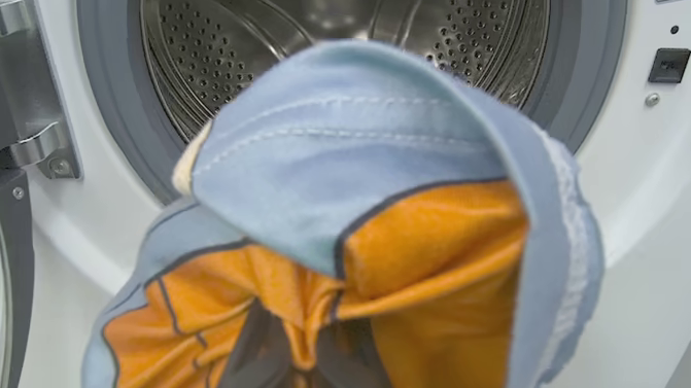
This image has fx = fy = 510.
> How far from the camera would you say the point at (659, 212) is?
358 mm.
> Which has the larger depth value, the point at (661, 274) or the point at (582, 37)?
The point at (661, 274) is more distant.
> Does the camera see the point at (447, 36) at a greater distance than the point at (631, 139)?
yep
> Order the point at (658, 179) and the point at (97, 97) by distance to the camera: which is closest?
The point at (97, 97) is closer.
